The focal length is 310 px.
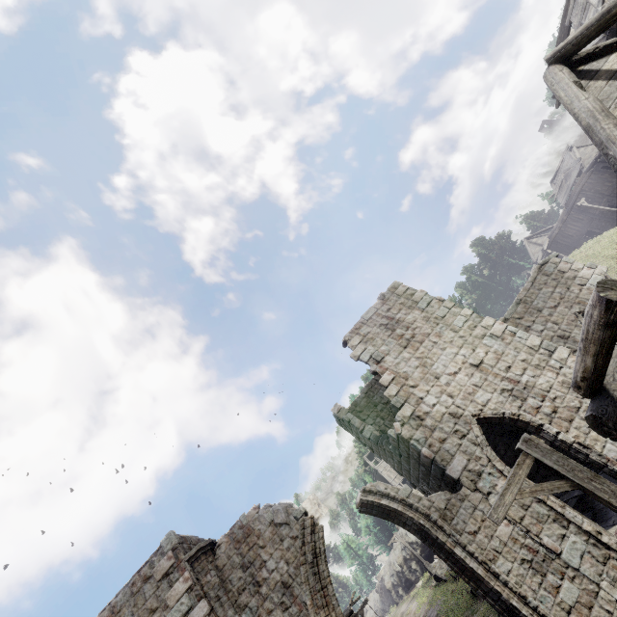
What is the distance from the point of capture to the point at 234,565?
923cm

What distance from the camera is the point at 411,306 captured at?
13688 millimetres

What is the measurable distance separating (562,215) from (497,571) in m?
44.4

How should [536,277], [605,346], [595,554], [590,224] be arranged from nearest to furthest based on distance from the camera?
[605,346] → [595,554] → [536,277] → [590,224]

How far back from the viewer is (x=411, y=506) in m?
8.91

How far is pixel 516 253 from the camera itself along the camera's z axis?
57656 millimetres

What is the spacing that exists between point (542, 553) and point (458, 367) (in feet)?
17.6

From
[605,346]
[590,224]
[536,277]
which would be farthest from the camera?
[590,224]

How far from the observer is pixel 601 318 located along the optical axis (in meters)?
4.31

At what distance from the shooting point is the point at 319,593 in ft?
27.1

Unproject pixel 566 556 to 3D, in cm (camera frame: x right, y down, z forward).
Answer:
(633, 609, 757)

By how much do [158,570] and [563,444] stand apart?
12626mm

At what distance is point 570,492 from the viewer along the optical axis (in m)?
11.6

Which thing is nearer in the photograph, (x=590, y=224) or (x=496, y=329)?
(x=496, y=329)

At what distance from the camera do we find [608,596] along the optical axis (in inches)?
277

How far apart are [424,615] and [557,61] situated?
35131 mm

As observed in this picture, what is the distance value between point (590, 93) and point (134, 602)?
58.3ft

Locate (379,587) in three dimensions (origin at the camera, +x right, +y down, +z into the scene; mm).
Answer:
(11693, 46054, 50906)

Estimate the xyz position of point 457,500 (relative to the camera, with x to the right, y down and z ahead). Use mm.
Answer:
(4289, 5538, 8883)

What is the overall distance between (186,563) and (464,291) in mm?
78160

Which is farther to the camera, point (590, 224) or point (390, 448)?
point (590, 224)

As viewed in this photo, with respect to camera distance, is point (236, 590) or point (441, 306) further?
point (441, 306)

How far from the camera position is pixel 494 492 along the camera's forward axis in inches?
345
